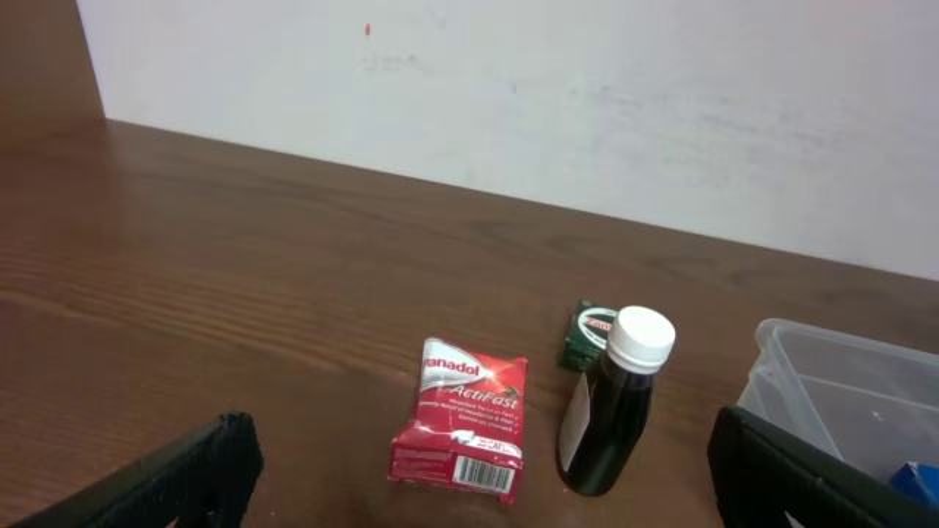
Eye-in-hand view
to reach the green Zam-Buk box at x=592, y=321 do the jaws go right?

yes

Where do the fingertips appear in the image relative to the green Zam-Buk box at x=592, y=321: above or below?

below

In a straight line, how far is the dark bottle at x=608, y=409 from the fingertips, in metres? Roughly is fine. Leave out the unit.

0.17

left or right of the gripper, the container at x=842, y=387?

right

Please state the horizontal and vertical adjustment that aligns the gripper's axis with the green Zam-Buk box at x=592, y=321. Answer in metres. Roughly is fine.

0.09 right; 0.13 down

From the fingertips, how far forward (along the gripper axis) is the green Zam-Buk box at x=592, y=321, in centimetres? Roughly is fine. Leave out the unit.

24

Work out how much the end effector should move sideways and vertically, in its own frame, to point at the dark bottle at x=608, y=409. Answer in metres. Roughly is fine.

0.07 right; 0.10 down

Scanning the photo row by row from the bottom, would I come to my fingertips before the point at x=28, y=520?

no

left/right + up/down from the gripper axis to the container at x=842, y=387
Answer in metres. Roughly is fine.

0.22 right; 0.12 down

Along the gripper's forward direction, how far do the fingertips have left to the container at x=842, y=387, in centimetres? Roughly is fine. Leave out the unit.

15

